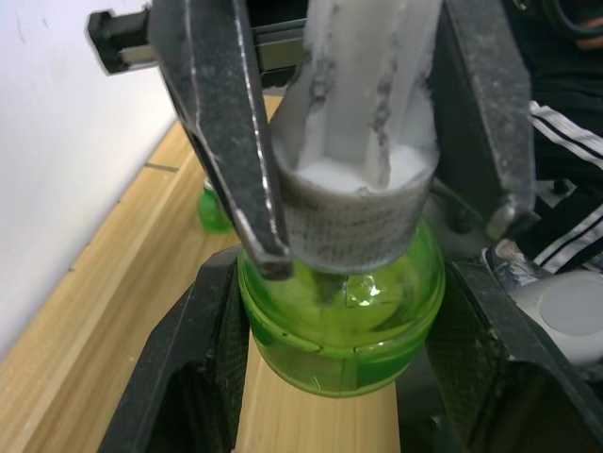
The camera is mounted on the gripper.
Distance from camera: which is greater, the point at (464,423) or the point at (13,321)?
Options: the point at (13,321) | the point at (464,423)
the point at (13,321)

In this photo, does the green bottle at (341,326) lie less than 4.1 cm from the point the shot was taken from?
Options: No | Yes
No

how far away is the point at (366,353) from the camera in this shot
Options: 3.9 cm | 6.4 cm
6.4 cm

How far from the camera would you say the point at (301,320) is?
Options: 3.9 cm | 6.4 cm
6.4 cm

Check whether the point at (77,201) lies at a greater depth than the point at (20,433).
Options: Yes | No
Yes

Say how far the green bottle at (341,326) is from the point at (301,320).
0.7 cm

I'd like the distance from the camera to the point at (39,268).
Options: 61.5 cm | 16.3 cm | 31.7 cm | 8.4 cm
31.7 cm

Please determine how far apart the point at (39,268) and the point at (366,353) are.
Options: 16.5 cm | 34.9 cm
34.9 cm

